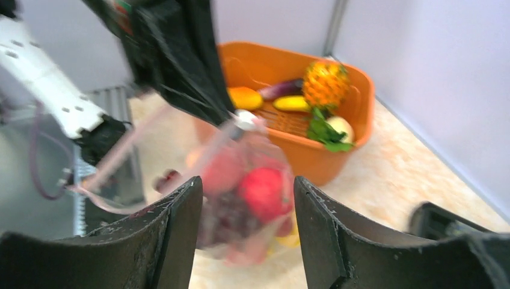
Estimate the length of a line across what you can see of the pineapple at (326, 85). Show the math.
Actual size ≈ 9.6 cm
Edges: (303, 82), (348, 89)
Size in pixels = √((348 − 303)² + (89 − 82)²) = 46 px
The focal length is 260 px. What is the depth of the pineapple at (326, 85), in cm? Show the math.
Distance from the camera = focal length × actual size ÷ size in pixels = 260 × 9.6 ÷ 46 = 54.3 cm
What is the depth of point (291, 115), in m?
0.70
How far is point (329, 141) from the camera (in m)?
0.47
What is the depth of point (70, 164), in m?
0.59
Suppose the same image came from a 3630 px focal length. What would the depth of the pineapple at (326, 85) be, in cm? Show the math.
Distance from the camera = focal length × actual size ÷ size in pixels = 3630 × 9.6 ÷ 46 = 757.6 cm
